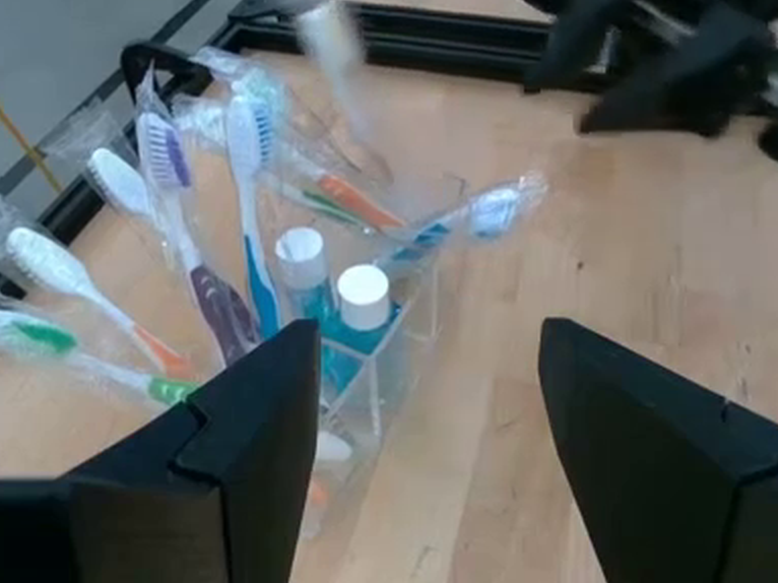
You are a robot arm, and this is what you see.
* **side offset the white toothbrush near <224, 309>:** left by 66 mm
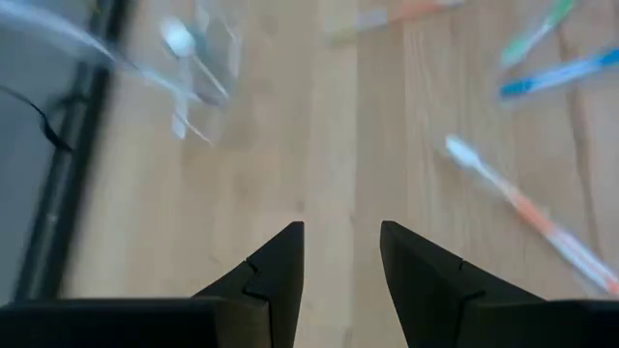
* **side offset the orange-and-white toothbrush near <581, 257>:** right by 199 mm
